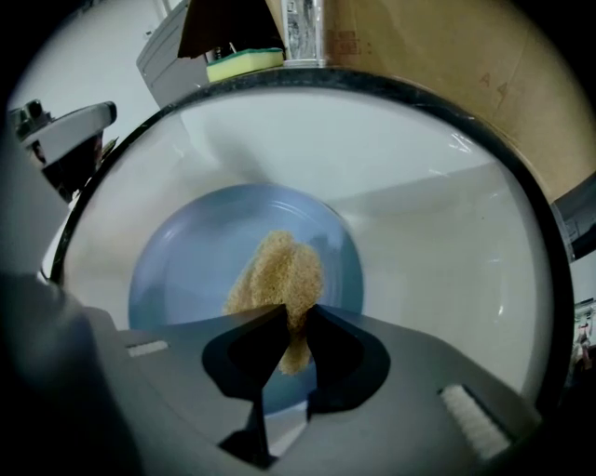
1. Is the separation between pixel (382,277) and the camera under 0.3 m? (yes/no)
yes
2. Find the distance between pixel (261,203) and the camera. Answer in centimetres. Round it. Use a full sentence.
Measured from the camera, pixel (261,203) is 19 cm away.
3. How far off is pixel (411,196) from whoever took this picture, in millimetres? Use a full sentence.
Measured from the camera, pixel (411,196) is 112 mm away.
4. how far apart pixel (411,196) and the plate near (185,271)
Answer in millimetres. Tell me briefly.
Straight-line distance, pixel (411,196) to the plate near (185,271): 274 mm.
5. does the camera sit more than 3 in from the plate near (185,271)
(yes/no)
yes
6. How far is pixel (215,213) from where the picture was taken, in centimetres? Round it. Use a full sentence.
Along the camera's viewing axis, pixel (215,213) is 18 cm out.
